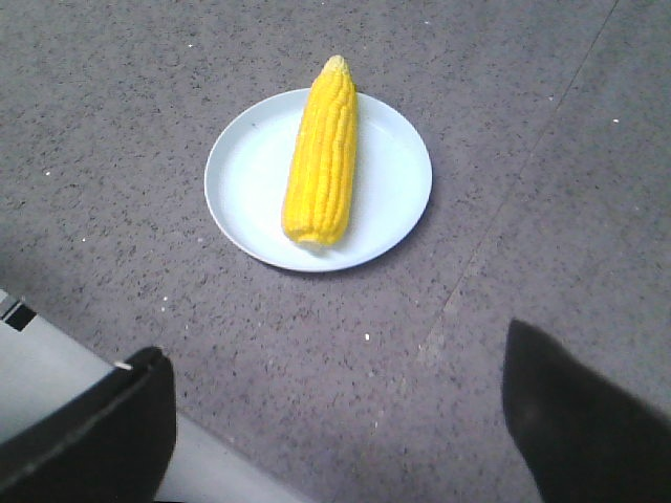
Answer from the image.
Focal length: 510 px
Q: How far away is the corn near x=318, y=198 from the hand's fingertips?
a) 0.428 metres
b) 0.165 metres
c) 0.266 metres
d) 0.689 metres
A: c
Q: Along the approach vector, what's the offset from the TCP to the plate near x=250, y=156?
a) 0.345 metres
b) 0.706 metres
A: a
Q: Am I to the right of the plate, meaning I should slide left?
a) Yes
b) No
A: a
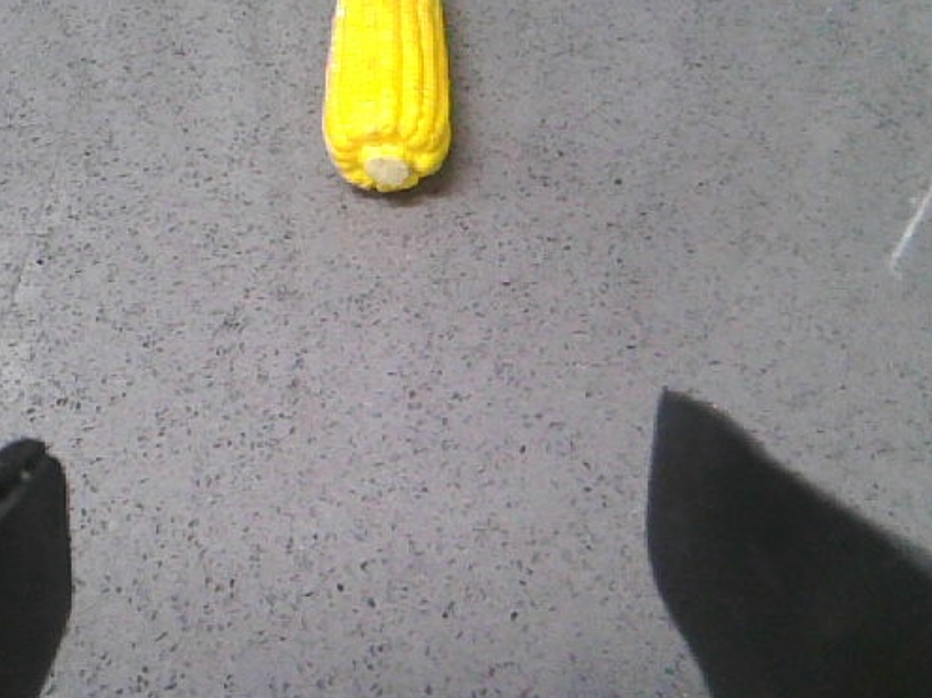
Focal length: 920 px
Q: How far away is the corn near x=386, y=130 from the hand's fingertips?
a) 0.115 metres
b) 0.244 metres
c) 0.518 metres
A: b
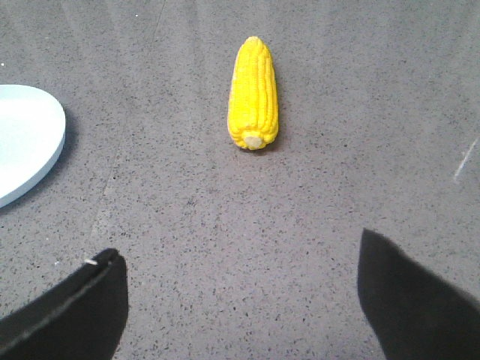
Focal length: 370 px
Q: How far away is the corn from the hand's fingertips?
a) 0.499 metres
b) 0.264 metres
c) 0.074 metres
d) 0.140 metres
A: b
